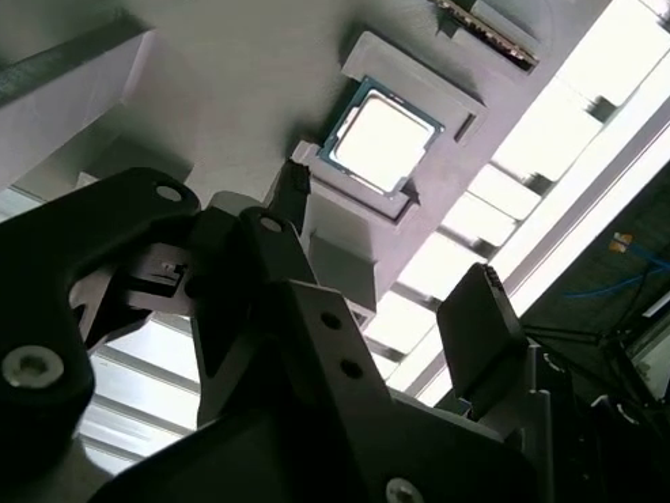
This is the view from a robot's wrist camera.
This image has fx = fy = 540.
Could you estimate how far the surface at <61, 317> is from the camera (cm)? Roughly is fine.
About 7 cm.
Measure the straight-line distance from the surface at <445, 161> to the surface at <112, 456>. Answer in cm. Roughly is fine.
That's roughly 28 cm.
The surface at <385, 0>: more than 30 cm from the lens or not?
Nope.
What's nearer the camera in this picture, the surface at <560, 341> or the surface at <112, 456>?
Going with the surface at <112, 456>.
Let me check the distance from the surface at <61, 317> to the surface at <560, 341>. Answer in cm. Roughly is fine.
My estimate is 142 cm.
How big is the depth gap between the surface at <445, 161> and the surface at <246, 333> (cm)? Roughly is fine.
It's 13 cm deeper.
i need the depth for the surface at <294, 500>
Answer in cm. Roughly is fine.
I'd estimate 7 cm.
